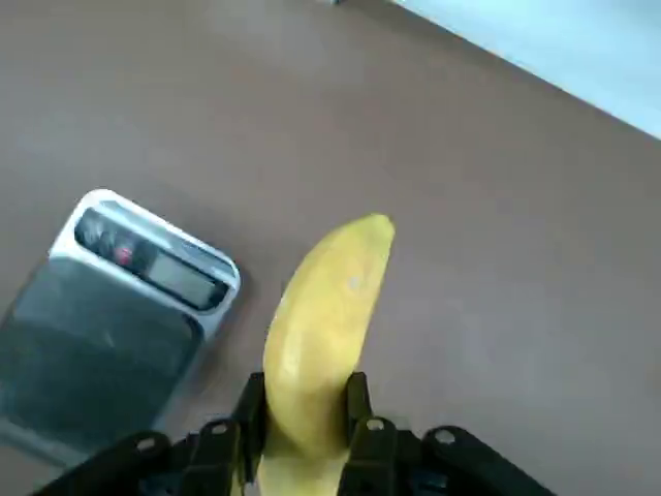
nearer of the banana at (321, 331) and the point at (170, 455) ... the point at (170, 455)
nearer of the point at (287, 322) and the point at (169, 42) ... the point at (287, 322)
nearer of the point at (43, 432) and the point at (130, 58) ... the point at (43, 432)
